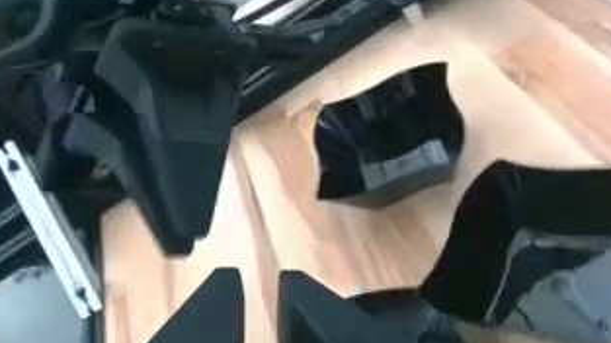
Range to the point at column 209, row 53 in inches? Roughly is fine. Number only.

10

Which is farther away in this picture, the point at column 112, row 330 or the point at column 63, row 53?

point at column 112, row 330

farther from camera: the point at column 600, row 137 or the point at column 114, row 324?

point at column 114, row 324

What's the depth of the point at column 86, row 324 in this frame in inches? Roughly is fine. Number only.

19

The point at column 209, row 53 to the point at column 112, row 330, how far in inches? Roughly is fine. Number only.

11

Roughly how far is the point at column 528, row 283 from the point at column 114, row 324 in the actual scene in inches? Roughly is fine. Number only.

11

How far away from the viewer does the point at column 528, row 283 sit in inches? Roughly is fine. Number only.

12

